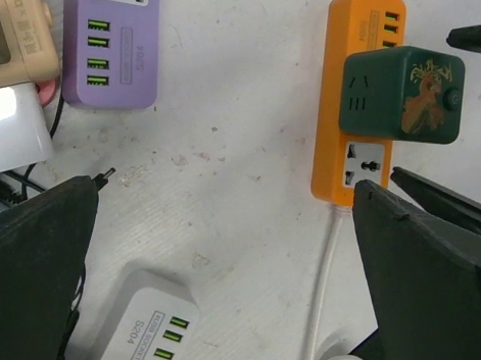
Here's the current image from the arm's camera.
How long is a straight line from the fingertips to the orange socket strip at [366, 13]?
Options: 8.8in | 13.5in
8.8in
